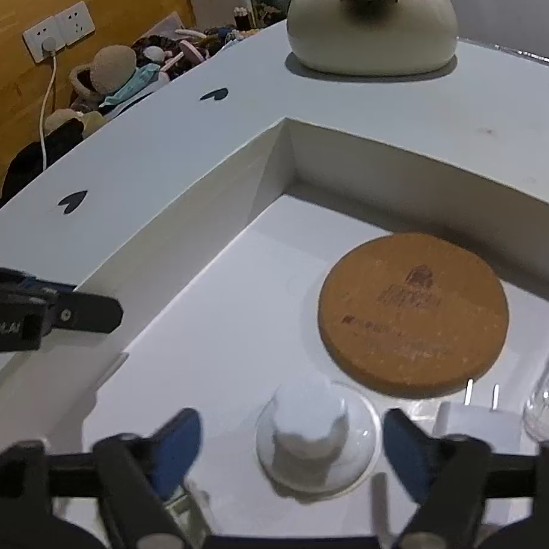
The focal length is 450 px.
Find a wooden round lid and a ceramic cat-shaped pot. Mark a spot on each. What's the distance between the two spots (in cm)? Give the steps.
Wooden round lid: at (414, 313), depth ≈ 21.4 cm
Ceramic cat-shaped pot: at (387, 20), depth ≈ 34.0 cm
Offset across the image ≈ 26.3 cm
Depth offset = 34.0 − 21.4 = 12.6 cm
Total distance = √(offset across the image² + depth offset²) = √(26.3² + 12.6²) = 29.2 cm
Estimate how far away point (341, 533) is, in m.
0.17
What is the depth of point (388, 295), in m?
0.22
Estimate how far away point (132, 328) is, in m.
0.24
